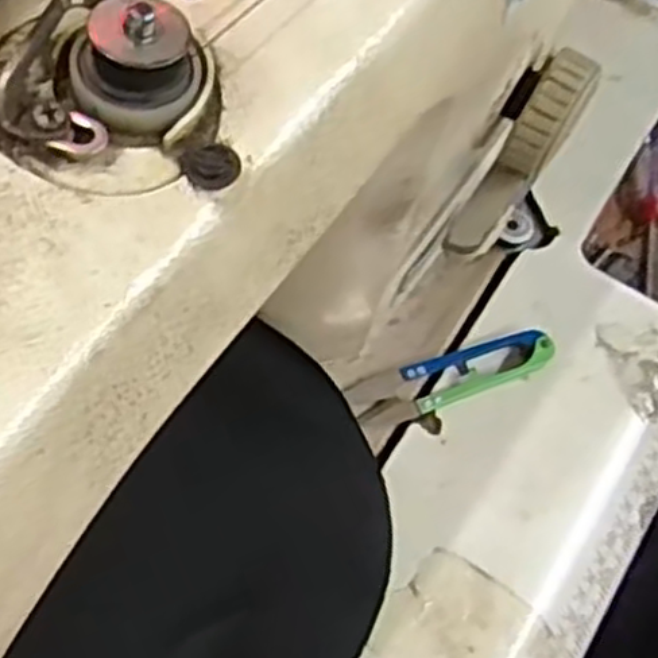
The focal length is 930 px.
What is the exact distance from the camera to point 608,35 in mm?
564

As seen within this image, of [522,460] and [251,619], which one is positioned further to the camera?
[522,460]

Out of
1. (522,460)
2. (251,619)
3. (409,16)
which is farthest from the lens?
(522,460)

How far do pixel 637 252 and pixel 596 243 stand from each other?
21mm

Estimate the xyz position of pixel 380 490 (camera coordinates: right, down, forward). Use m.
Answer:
(0.022, 0.069, 0.404)

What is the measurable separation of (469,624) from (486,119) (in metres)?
0.197

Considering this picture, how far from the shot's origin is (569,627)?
1.331 feet

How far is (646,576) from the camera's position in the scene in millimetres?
642

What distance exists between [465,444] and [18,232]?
0.290 meters

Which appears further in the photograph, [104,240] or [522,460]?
[522,460]

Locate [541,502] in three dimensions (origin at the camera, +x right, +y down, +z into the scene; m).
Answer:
(0.091, 0.077, 0.422)

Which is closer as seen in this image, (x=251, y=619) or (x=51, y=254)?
(x=51, y=254)

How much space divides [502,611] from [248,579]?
0.109 metres

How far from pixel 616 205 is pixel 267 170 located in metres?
0.389

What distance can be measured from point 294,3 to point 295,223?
0.048 meters

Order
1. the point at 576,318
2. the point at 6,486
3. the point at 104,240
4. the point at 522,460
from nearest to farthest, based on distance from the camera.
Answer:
the point at 6,486 → the point at 104,240 → the point at 522,460 → the point at 576,318

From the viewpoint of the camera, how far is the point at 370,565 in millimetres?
382

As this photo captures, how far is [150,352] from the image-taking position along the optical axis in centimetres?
18.9

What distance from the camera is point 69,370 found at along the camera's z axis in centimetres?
16.9

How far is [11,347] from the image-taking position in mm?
164

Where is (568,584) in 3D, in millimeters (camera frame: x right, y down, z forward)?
(101, 110, 409)

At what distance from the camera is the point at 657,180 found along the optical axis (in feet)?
1.862

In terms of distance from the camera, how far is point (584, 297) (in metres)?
0.486
